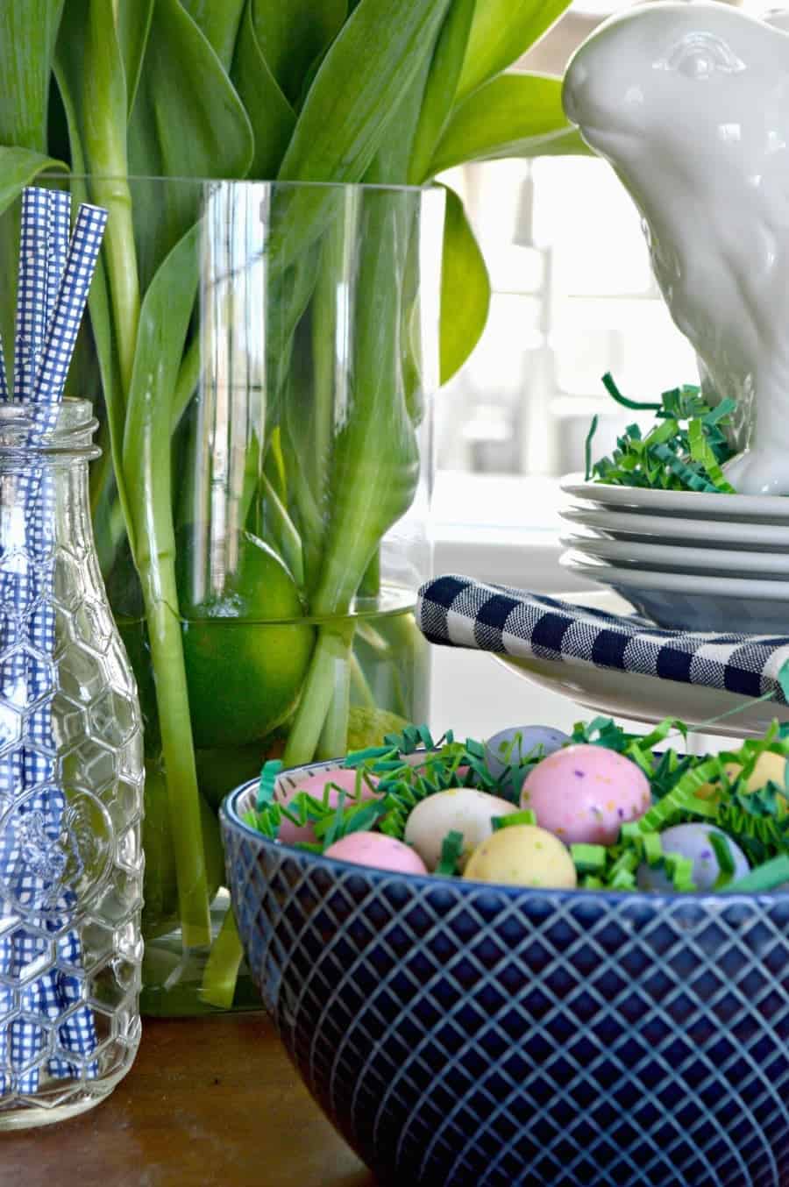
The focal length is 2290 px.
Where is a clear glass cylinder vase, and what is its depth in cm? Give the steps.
Pixel: (261, 505)
Opposite edges: (208, 1009), (291, 184)
Size in pixels = sqrt((291 - 208)^2 + (1009 - 184)^2) = 829 px
Actual size ≈ 21.3 cm
Distance = focal length * actual size / size in pixels = 2290 * 21.3 / 829 = 58.8 cm
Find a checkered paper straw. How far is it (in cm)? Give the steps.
Pixel: (38, 280)
Opposite edges: (22, 399), (50, 190)
Size in pixels = sqrt((50 - 22)^2 + (399 - 190)^2) = 211 px
Actual size ≈ 4.8 cm
Distance = focal length * actual size / size in pixels = 2290 * 4.8 / 211 = 52.1 cm
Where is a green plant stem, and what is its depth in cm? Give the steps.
Pixel: (177, 743)
Opposite edges: (141, 533), (198, 946)
Size in pixels = sqrt((198 - 141)^2 + (946 - 533)^2) = 417 px
Actual size ≈ 10.6 cm
Distance = focal length * actual size / size in pixels = 2290 * 10.6 / 417 = 58.2 cm
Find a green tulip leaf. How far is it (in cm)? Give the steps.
Pixel: (159, 389)
Opposite edges: (143, 546), (195, 225)
Size in pixels = sqrt((195 - 143)^2 + (546 - 225)^2) = 325 px
Actual size ≈ 8.2 cm
Distance = focal length * actual size / size in pixels = 2290 * 8.2 / 325 = 57.8 cm
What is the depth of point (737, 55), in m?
0.639
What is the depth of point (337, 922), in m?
0.431
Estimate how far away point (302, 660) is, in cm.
59.7
